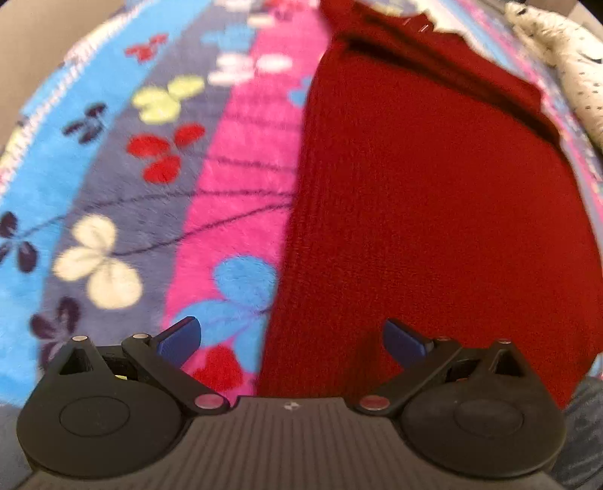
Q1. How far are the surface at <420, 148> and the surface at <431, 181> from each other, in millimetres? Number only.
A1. 36

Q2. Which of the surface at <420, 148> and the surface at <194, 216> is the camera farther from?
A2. surface at <420, 148>

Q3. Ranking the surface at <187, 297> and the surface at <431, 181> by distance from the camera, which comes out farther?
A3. surface at <431, 181>

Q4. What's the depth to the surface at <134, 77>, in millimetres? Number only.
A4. 212

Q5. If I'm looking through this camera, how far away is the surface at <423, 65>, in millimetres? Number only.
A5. 269

